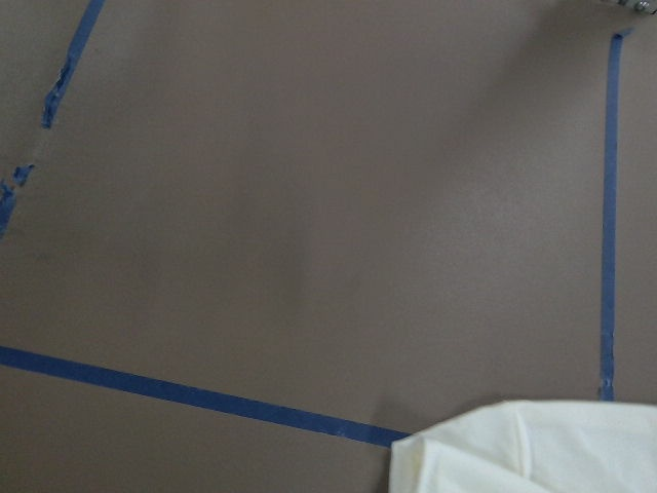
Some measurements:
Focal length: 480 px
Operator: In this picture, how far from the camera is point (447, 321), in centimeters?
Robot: Estimated at 30.5cm.
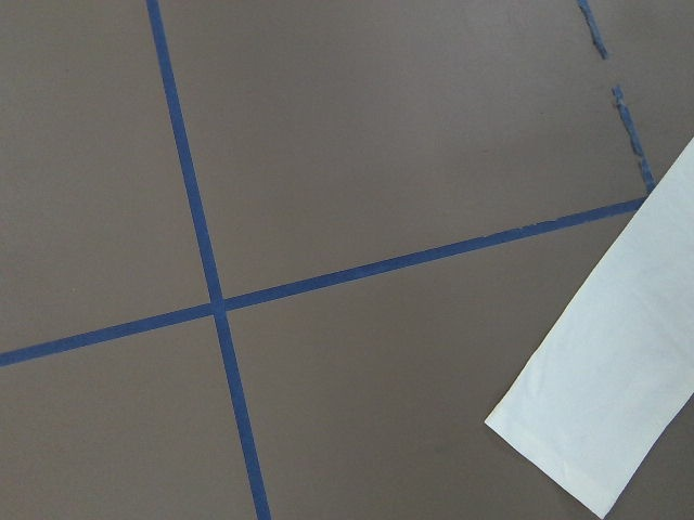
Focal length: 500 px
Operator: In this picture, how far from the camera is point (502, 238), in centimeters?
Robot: Estimated at 43.8cm.
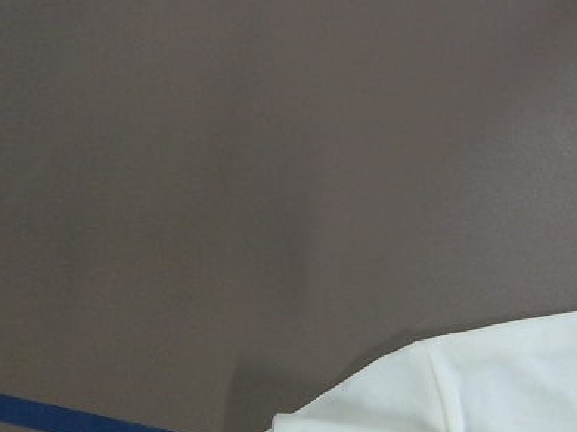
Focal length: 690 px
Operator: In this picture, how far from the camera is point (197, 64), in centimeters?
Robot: Estimated at 31.4cm.
